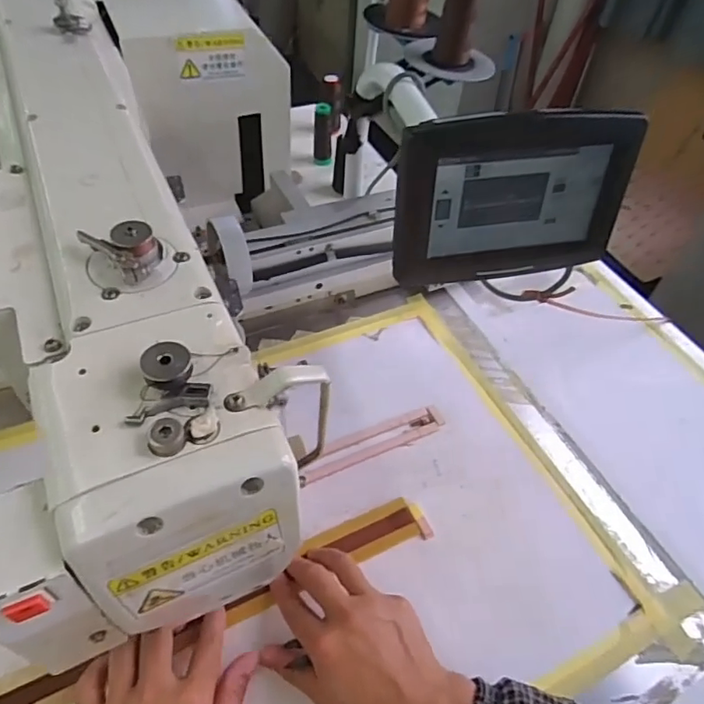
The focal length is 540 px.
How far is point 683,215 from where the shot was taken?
1.495 metres

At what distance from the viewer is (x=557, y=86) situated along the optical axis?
72.44 inches

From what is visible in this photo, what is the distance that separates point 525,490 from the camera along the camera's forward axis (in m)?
0.536

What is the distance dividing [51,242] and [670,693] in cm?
59.0

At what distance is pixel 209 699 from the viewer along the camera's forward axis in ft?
1.206

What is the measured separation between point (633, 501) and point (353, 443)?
0.310 m

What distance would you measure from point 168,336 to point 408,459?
324mm

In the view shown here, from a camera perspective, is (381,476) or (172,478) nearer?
(172,478)

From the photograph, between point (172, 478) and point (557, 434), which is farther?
point (557, 434)

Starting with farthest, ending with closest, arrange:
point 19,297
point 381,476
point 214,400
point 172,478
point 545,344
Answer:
point 545,344
point 381,476
point 19,297
point 214,400
point 172,478

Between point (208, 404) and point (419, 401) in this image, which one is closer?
point (208, 404)

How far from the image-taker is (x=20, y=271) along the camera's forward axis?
341mm

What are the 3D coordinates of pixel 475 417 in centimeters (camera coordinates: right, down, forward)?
(13.5, 7.2, 59.1)

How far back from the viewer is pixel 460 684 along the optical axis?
1.265ft

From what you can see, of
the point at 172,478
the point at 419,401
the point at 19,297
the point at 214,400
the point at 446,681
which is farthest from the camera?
the point at 419,401

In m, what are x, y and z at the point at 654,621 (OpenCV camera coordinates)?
(0.264, 0.236, 0.471)

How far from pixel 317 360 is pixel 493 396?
0.206 metres

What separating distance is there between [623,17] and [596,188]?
5.055 ft

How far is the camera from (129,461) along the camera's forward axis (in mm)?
252

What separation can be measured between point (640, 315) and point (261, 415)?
63.8 cm

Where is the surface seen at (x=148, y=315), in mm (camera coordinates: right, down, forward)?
(-118, -22, 313)

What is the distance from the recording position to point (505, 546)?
494 millimetres

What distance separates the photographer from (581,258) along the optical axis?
510 millimetres
